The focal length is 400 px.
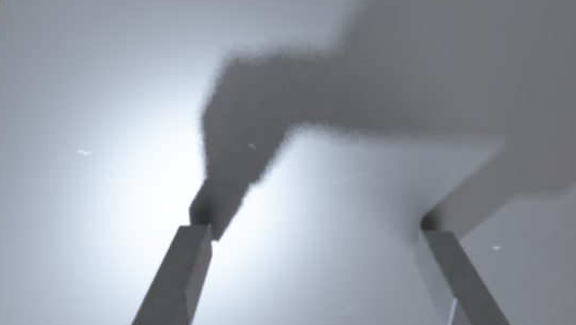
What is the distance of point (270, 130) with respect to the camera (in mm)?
155

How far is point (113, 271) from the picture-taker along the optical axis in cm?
18.4

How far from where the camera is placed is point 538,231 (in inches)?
6.63

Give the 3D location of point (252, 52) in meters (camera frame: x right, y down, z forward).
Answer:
(-0.013, -0.040, 0.143)

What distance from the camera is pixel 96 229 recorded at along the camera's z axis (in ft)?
0.575

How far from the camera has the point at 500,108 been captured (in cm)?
14.8

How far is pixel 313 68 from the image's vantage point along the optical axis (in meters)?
0.145

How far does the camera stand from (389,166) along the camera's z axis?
6.26 inches

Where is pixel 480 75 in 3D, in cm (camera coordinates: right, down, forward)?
(7.0, -3.2, 14.4)

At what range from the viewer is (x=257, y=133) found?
15.5 centimetres

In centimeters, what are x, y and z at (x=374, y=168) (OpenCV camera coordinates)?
(3.5, 0.2, 16.0)

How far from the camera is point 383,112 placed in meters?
0.150
